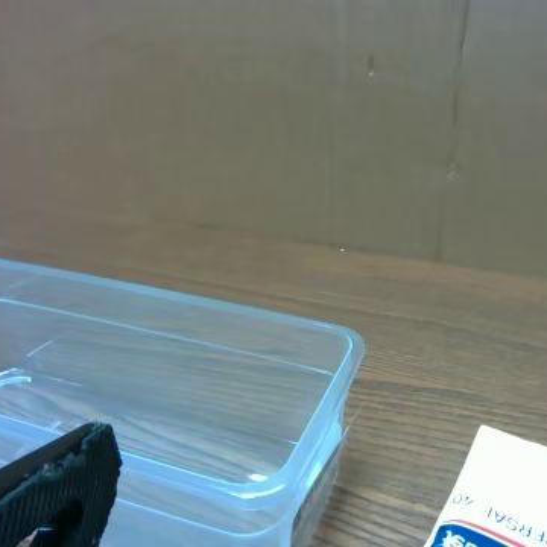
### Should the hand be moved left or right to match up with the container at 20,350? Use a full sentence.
To center on the container, the arm must translate left.

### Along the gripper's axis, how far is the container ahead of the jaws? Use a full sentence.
The container lies ahead of the gripper tips, along the gripper axis, by 10.5 in.

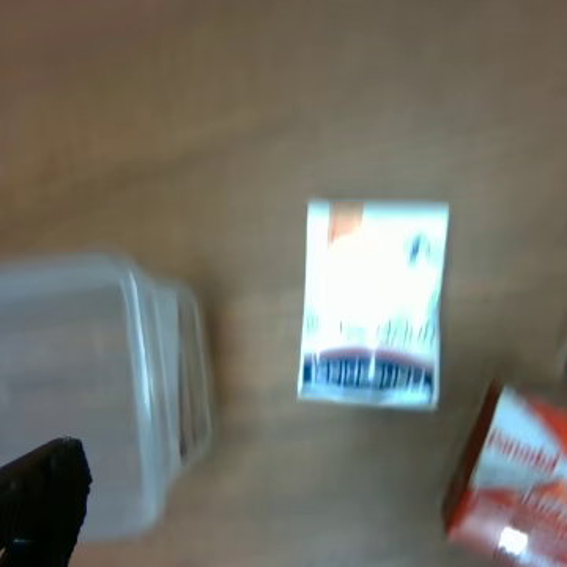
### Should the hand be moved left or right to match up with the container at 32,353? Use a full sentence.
To center on the container at 32,353, the arm must translate left.

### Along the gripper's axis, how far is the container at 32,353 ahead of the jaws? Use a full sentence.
The container at 32,353 lies ahead of the gripper tips, along the gripper axis, by 9.0 in.

